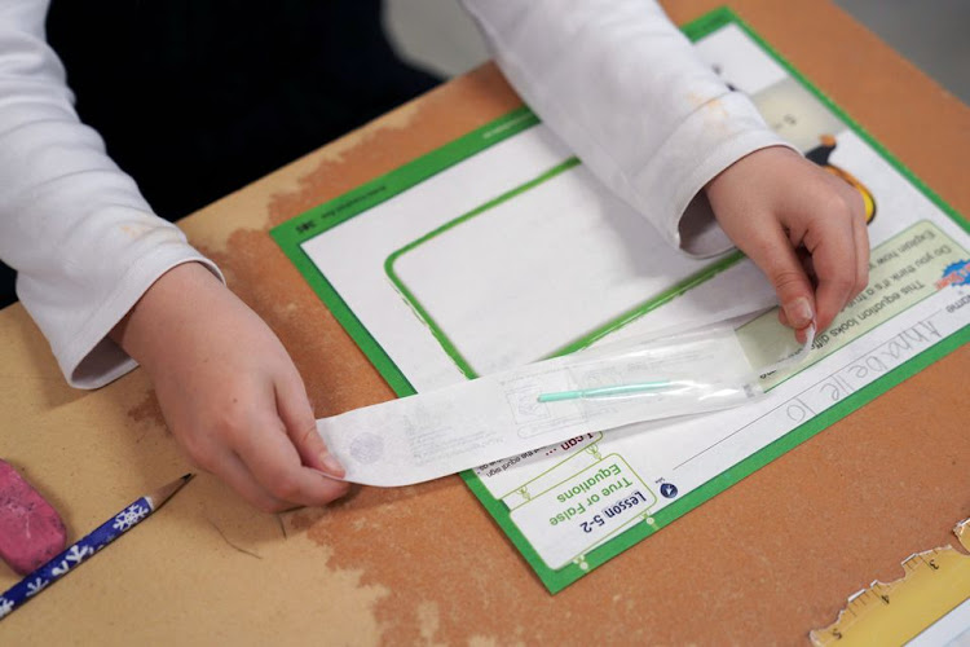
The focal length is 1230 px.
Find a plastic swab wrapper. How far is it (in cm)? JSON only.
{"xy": [546, 404], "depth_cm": 46.4}
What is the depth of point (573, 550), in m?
0.440
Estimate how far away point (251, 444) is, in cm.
44.0
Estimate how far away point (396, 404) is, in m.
0.466
